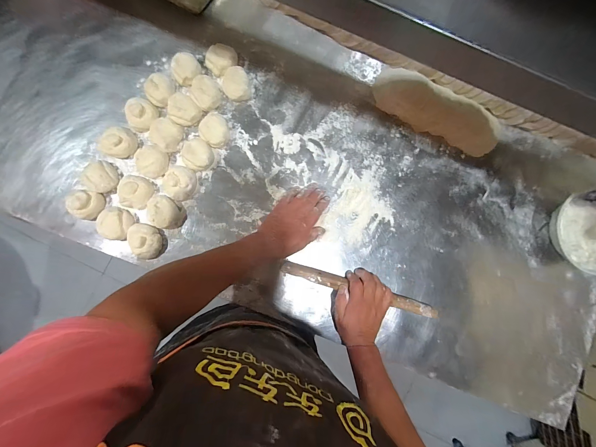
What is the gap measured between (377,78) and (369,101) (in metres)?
0.050

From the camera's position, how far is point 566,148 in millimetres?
525

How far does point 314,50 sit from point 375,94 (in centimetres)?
15.0

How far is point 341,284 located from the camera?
489 millimetres

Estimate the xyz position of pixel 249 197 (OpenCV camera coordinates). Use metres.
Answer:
(-0.095, -0.052, 0.510)

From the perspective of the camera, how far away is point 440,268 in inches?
21.05

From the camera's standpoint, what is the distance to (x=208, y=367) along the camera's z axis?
0.232 m

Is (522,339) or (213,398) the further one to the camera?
(522,339)

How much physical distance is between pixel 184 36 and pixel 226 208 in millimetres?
343

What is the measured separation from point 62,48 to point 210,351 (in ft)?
1.935

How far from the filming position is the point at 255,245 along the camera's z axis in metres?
0.433

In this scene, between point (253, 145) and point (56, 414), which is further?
point (253, 145)

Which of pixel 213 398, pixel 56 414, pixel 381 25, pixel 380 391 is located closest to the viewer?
pixel 56 414

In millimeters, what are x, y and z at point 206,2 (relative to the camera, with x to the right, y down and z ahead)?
(-173, -420, 494)

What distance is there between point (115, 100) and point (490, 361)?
0.890 meters

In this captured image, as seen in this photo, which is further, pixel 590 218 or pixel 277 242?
pixel 590 218

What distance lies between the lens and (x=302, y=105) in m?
0.518

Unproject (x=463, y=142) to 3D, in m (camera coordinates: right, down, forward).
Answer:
(0.337, -0.164, 0.530)

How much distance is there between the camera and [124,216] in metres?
0.464

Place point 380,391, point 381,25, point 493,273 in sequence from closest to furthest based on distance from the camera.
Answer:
point 380,391 < point 381,25 < point 493,273

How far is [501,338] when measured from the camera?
20.85 inches

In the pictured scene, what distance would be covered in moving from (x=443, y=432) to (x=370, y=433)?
1.464m

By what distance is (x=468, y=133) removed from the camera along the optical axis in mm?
522
